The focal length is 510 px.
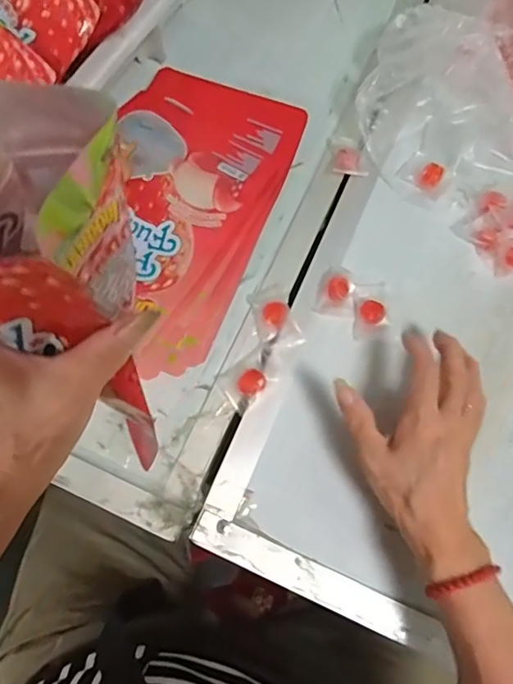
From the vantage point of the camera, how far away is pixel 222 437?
0.403 m

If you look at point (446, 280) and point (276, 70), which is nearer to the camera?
point (446, 280)

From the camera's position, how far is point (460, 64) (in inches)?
17.62

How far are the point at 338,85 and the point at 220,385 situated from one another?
330 millimetres

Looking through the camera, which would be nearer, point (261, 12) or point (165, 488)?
point (165, 488)

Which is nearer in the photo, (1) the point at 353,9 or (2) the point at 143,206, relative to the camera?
(2) the point at 143,206

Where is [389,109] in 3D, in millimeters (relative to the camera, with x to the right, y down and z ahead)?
(127, -222, 486)

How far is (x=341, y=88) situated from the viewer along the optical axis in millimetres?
512

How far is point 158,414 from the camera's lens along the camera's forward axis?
0.409 m

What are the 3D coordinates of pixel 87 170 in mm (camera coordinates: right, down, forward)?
(-63, -64, 189)

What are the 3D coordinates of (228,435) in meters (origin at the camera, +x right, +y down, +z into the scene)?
(-0.022, 0.074, 0.404)

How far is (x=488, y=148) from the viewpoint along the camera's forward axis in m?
0.500

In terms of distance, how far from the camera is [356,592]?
0.372 metres

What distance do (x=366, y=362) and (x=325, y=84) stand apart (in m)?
0.292

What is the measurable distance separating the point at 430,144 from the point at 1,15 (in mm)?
380

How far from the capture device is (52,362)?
228mm

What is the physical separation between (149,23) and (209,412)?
1.131 ft

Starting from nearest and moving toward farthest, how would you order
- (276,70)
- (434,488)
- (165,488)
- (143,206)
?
1. (434,488)
2. (165,488)
3. (143,206)
4. (276,70)

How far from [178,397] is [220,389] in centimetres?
3.5

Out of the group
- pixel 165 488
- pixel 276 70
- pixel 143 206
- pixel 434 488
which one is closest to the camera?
pixel 434 488

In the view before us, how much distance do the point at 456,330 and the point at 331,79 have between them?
0.935 ft

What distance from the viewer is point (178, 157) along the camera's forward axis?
1.480 feet

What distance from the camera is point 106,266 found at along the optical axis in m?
0.227
